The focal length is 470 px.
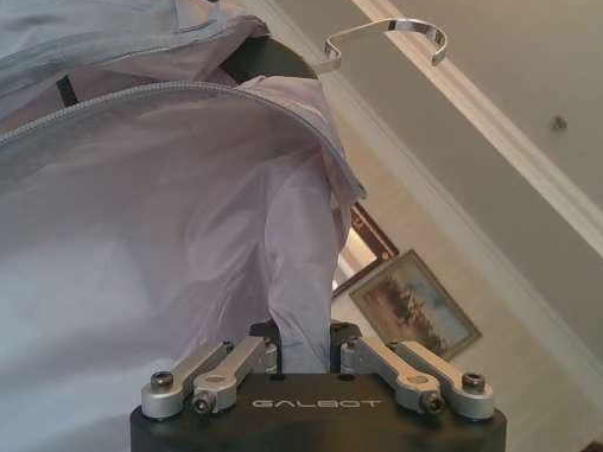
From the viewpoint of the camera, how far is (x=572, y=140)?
2.46 metres

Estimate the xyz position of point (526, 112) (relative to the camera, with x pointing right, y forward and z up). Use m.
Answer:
(1.242, 2.617, 0.631)

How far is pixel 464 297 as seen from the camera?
3566mm

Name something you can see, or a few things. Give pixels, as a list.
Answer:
- hook [408, 25]

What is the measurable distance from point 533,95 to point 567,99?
201mm

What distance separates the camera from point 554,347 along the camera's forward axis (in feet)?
11.34

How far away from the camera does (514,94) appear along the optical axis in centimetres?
260.0

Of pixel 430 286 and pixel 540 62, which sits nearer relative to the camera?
pixel 540 62

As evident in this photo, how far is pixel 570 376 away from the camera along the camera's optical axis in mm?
3393

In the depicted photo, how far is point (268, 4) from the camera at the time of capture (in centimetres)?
430.0

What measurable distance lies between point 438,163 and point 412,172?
0.31 m

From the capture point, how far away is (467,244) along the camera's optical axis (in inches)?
144.96

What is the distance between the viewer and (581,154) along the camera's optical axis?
2.48m

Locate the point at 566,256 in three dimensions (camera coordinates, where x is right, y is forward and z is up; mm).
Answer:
(1637, 2933, -191)

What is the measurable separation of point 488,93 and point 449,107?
0.867ft

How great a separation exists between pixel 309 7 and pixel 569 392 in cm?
350.7

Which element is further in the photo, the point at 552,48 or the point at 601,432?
the point at 601,432
